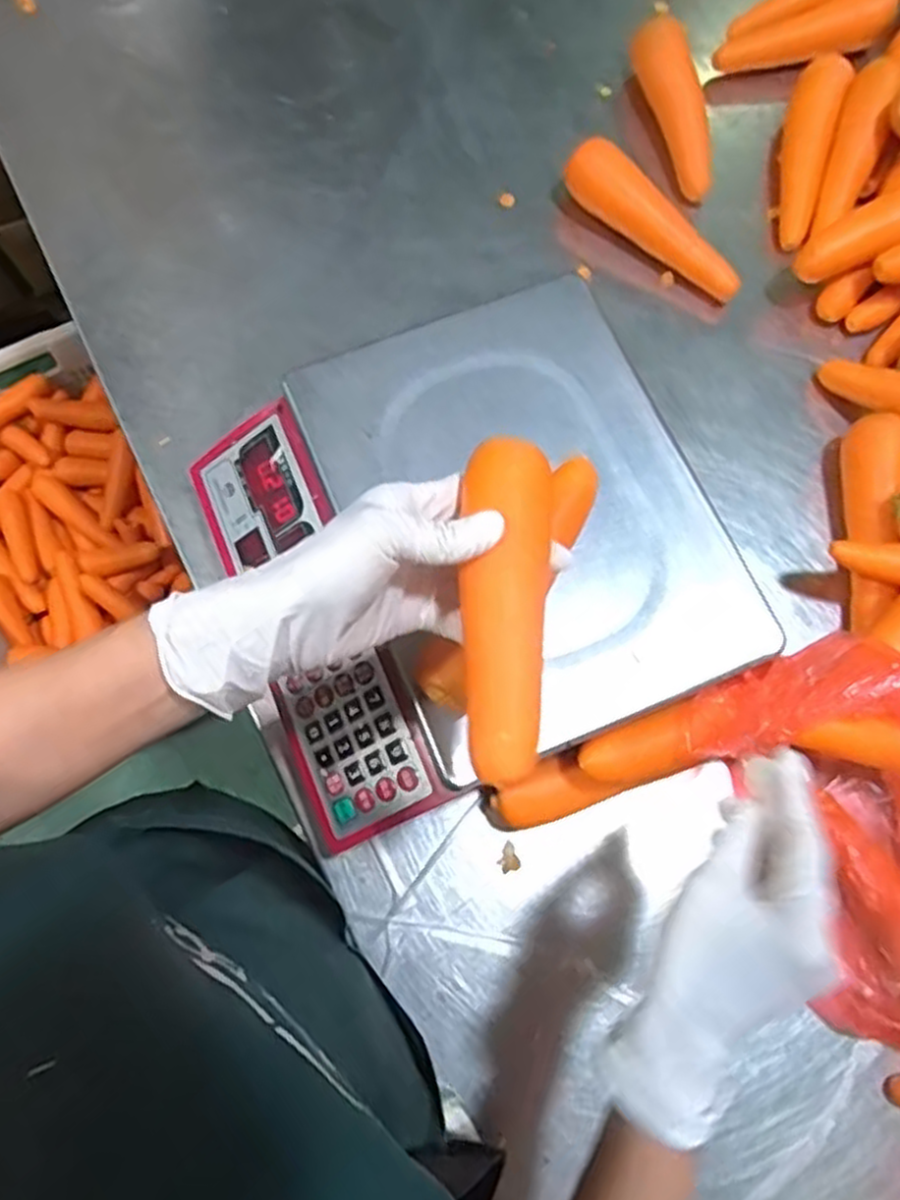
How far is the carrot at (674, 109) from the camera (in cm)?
70.3
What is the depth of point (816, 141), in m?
0.67
